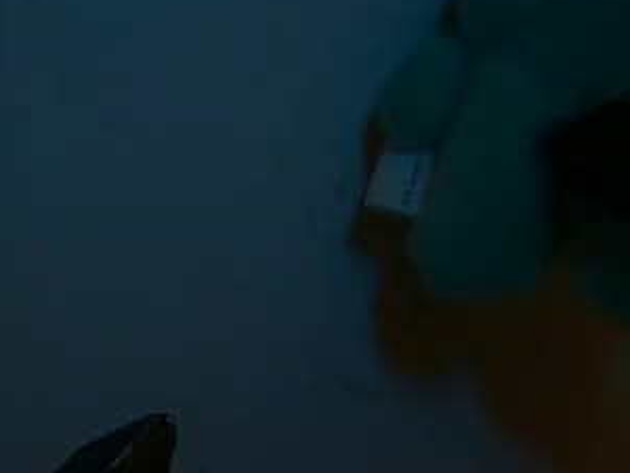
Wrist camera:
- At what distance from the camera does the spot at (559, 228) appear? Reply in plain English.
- Close to 18.7 cm.
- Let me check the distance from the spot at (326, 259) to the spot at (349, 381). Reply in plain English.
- Approximately 3.3 cm.
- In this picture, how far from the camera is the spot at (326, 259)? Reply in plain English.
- Estimated at 22.1 cm.
